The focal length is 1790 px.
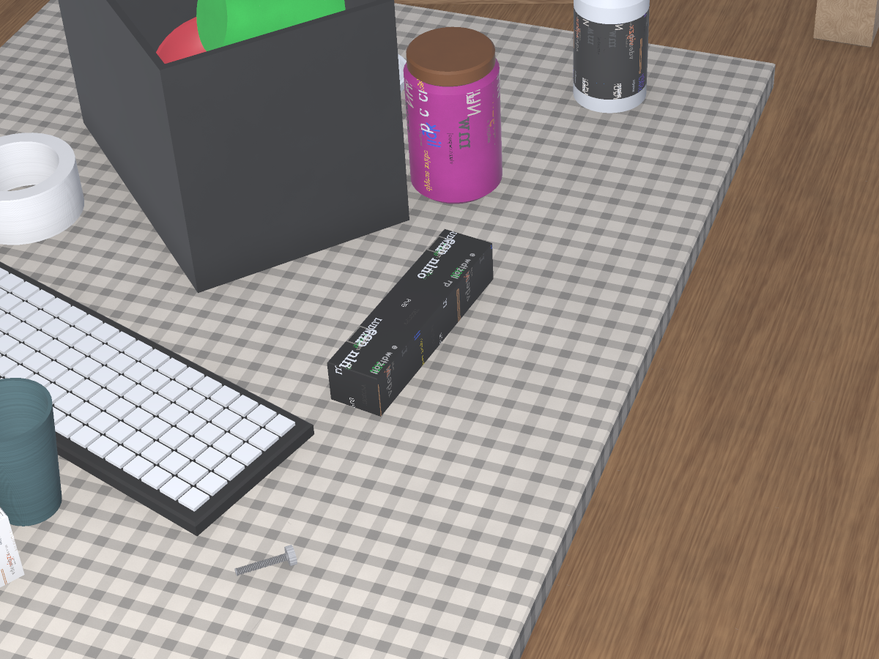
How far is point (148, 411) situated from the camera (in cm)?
137.7

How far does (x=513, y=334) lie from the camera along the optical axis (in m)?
1.449

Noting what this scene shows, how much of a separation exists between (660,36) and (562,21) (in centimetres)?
19.1

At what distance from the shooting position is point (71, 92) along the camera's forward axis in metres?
1.757

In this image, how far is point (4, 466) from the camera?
4.129 feet

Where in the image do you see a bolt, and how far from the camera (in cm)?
[270,561], 126.0 cm

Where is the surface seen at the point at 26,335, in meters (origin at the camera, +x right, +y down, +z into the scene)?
(-0.335, 0.005, 1.449)

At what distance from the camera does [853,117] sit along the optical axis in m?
3.086

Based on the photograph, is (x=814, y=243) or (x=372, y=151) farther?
(x=814, y=243)

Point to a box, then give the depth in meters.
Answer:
[410, 322], 1.404 meters

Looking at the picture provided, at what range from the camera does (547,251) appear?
1530mm

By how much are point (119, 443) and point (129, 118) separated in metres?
0.317

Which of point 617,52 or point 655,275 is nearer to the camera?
point 655,275

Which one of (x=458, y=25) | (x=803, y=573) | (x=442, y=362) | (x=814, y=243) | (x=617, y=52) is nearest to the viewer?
(x=442, y=362)

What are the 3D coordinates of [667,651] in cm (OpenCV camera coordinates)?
(28.3, 39.9, 221.6)

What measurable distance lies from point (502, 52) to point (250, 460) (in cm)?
61.9

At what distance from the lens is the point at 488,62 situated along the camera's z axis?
4.956 feet

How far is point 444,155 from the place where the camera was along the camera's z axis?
1.548 meters

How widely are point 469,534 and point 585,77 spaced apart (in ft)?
1.835
